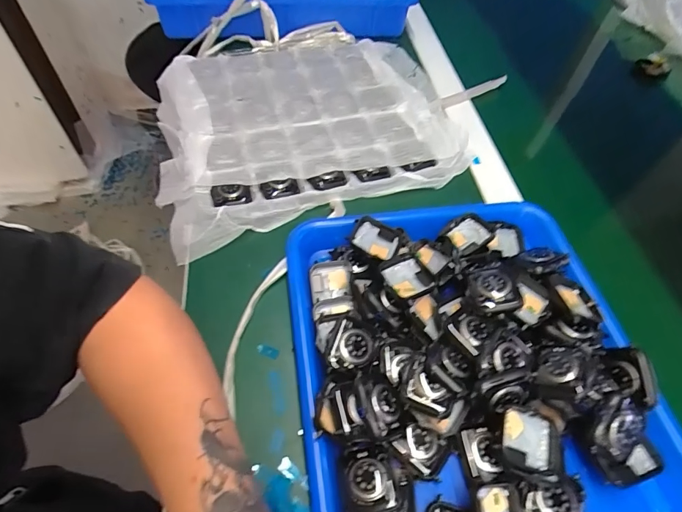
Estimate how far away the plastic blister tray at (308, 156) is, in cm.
50.1
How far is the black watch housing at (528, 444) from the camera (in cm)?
27.3
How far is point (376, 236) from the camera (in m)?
0.36
